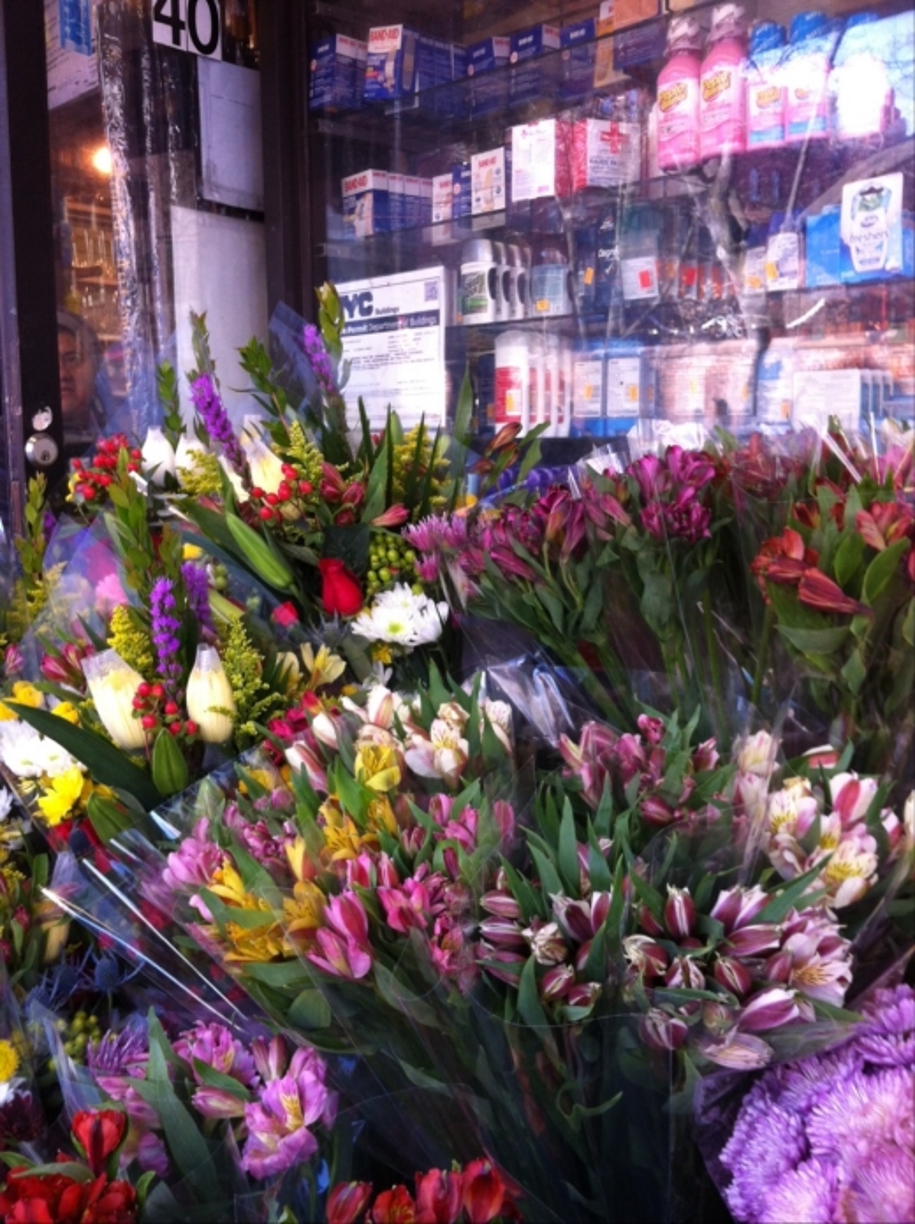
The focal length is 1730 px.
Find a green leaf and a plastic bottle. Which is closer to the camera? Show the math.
Green leaf: pixel (94, 755), depth ≈ 120.5 cm
Plastic bottle: pixel (680, 97), depth ≈ 207.4 cm
Compare the depths: 120.5 < 207.4
Closer: green leaf
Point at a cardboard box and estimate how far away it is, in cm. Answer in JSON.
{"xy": [541, 160], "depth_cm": 219.5}
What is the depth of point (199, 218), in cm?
228.2
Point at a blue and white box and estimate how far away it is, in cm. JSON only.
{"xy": [528, 62], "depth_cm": 221.7}
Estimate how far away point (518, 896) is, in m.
1.043
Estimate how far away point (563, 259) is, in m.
2.248
